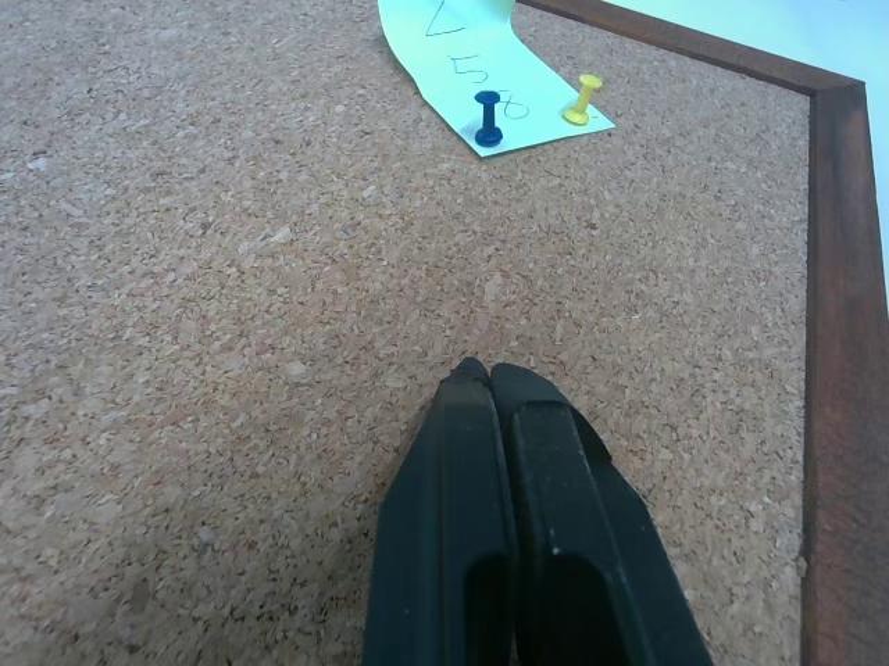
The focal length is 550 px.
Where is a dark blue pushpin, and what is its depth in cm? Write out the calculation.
Position in the image: (489, 135)
Opposite edges: (488, 90), (488, 146)
Span in pixels = 146 − 90 = 56 px
True span ≈ 1.4 cm
Distance from the camera = focal length × true span ÷ span in pixels = 550 × 1.4 ÷ 56 = 13.8 cm
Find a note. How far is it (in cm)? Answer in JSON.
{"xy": [459, 47], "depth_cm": 18.1}
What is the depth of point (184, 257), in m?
0.12
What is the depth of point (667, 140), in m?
0.17
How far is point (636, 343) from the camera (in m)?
0.12
